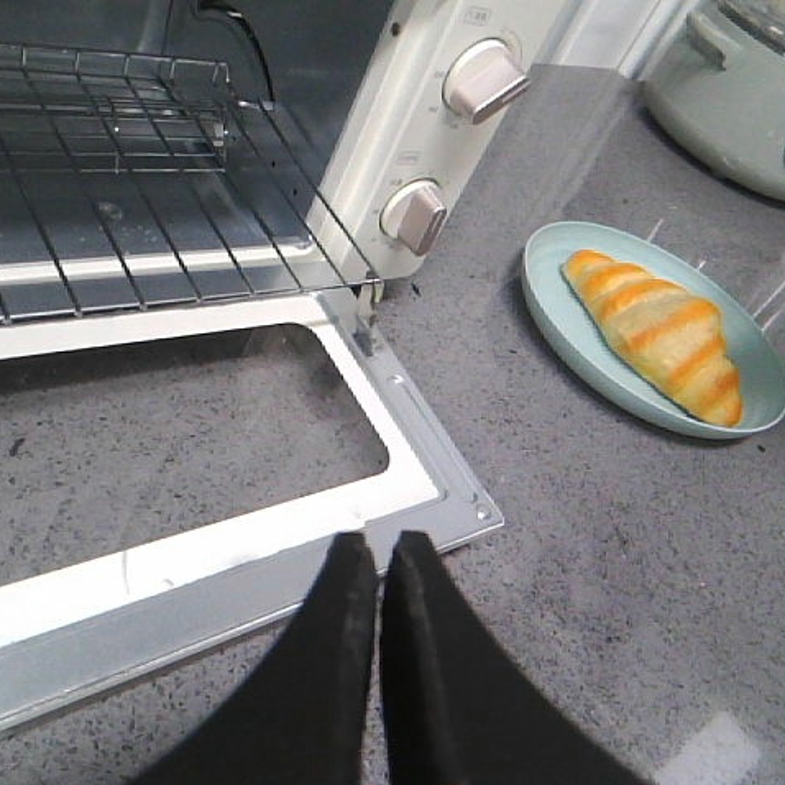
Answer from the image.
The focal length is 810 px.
Between the pale green plate and the oven, the one closer to the camera is the oven.
The real-world length of the golden-orange bread comes to approximately 14.1cm.
The estimated depth of the golden-orange bread from the camera is 51.2cm.
